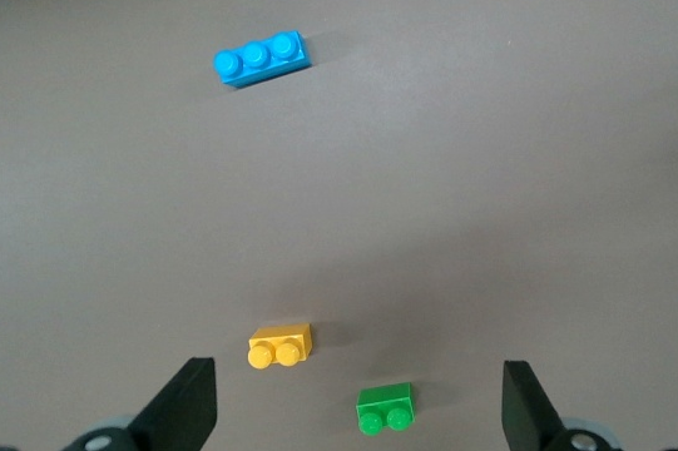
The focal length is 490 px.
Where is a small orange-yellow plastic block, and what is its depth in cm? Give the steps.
Location: (286, 345)
Endpoints: (250, 350), (311, 343)
Size in pixels = sqrt((311 - 250)**2 + (350 - 343)**2) = 61 px
Real size ~ 6.7 cm
Depth = focal length * real size / size in pixels = 490 * 6.7 / 61 = 53.8 cm
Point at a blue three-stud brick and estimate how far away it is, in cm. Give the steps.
Location: (278, 55)
Endpoints: (219, 73), (305, 45)
Size in pixels = sqrt((305 - 219)**2 + (73 - 45)**2) = 90 px
Real size ~ 9.6 cm
Depth = focal length * real size / size in pixels = 490 * 9.6 / 90 = 52.3 cm
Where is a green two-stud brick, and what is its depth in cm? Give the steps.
Location: (384, 406)
Endpoints: (357, 414), (413, 405)
Size in pixels = sqrt((413 - 357)**2 + (414 - 405)**2) = 57 px
Real size ~ 6.3 cm
Depth = focal length * real size / size in pixels = 490 * 6.3 / 57 = 54.2 cm
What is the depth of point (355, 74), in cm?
55.7
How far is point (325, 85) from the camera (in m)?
0.559
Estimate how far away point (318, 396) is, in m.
0.589
